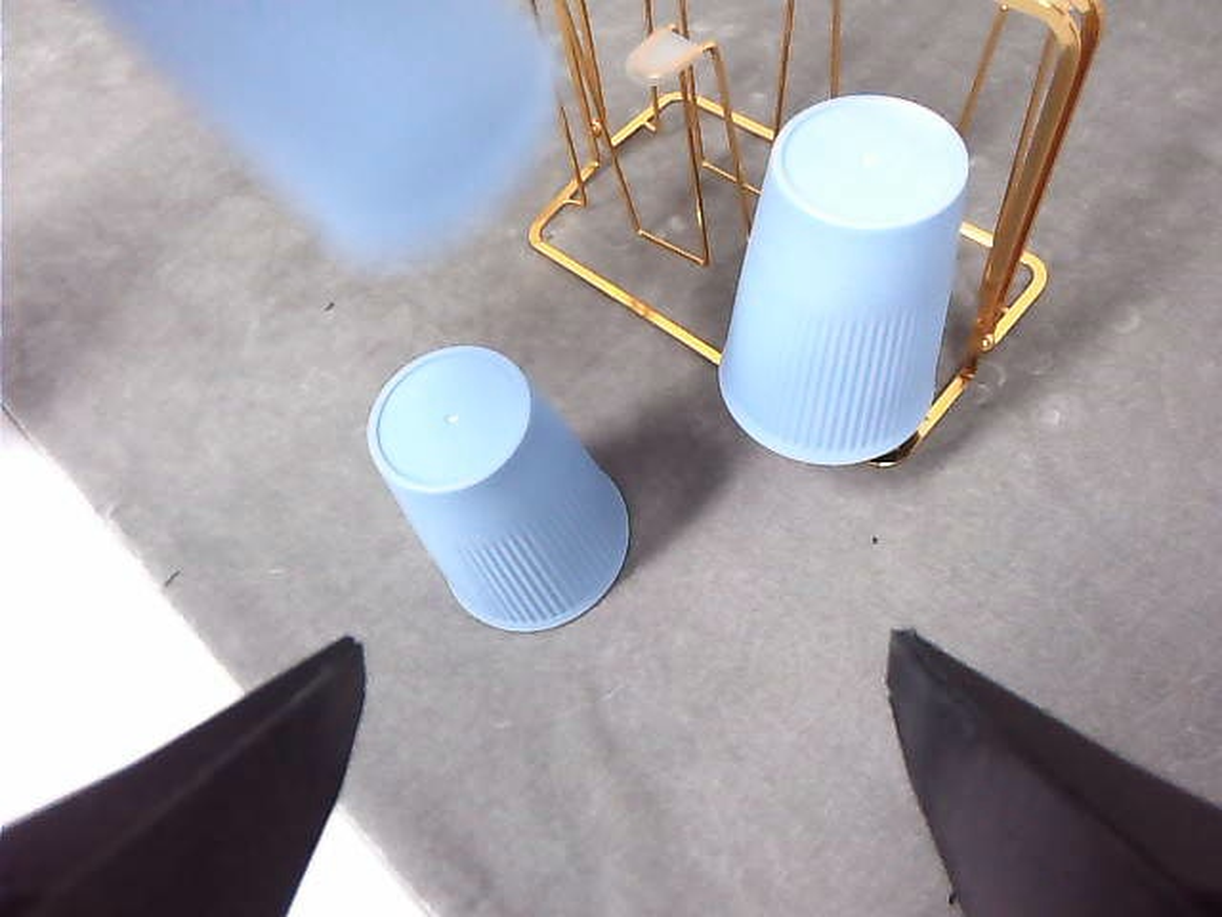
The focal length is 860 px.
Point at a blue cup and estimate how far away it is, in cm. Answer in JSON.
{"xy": [516, 514], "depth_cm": 29.1}
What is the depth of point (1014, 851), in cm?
9.0
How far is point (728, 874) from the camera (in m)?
0.303
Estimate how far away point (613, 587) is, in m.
0.358
